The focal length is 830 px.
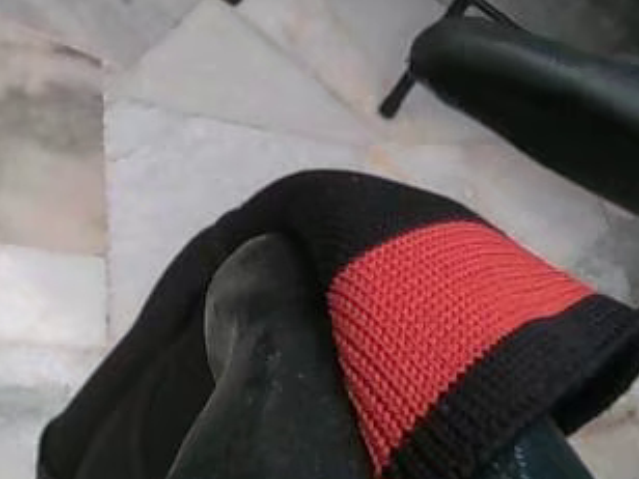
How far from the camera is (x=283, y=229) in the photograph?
9.8cm

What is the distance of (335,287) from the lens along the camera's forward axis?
74 mm

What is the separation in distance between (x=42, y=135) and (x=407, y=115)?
0.47m

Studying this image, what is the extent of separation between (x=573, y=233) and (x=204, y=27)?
551 millimetres

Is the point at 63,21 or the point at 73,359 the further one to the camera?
the point at 63,21

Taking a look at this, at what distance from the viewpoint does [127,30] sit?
1093 millimetres

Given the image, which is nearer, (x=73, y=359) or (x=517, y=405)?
(x=517, y=405)

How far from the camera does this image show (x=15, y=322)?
0.87 metres

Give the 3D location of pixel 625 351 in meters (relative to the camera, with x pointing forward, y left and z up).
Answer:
(0.076, -0.027, -0.010)

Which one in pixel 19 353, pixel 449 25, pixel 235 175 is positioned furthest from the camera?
pixel 235 175

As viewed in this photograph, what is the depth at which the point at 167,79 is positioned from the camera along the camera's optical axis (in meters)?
1.06

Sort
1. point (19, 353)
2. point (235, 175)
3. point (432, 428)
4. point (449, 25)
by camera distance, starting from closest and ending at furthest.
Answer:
point (432, 428) → point (449, 25) → point (19, 353) → point (235, 175)

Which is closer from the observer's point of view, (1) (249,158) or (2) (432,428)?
(2) (432,428)

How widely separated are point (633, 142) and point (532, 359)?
0.09 meters

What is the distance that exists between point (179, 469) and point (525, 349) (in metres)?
0.03

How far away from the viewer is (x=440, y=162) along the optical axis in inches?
42.46

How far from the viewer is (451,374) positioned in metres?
0.06

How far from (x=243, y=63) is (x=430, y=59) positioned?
3.187 feet

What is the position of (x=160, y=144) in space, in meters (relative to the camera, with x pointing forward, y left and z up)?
(1.014, 0.193, 0.115)

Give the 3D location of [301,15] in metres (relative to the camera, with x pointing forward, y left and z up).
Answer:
(1.159, 0.024, 0.309)

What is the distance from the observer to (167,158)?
1006 millimetres

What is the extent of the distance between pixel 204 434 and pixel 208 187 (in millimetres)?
944

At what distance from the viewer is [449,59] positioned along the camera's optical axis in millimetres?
153
